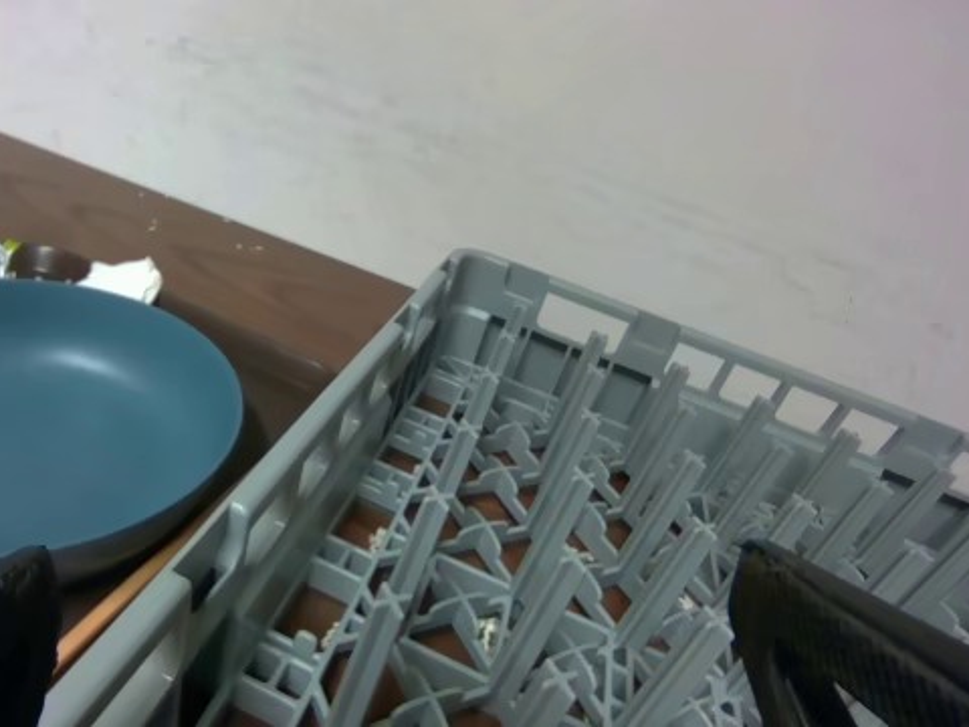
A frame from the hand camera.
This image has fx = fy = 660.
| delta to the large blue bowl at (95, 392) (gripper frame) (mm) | 170 left, 97 down, 252 forward |
